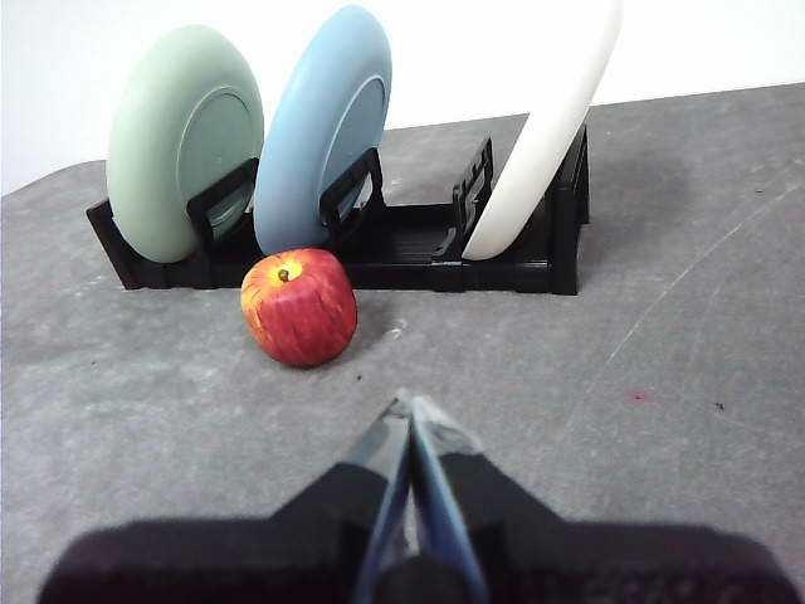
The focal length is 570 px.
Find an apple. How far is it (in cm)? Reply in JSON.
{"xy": [297, 298], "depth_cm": 33.2}
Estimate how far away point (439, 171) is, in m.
0.62
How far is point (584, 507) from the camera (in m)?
0.25
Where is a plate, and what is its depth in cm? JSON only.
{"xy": [189, 120], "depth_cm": 41.4}
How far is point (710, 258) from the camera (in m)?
0.38
